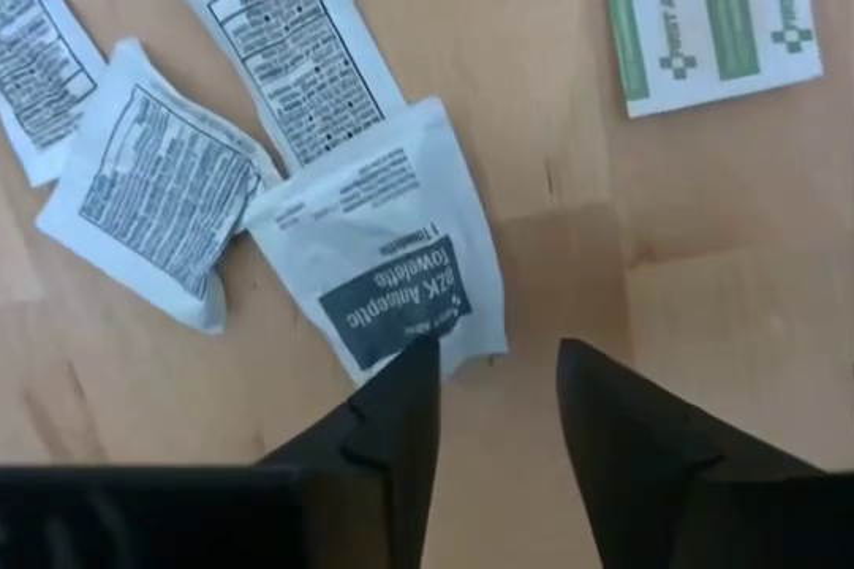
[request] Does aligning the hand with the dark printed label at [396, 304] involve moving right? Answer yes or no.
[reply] no
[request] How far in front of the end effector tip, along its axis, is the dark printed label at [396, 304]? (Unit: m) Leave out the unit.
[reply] 0.008
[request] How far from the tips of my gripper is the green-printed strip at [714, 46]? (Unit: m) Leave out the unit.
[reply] 0.074
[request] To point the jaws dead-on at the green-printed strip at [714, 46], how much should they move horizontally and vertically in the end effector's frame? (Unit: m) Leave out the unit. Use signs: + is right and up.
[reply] [0.037, 0.064]
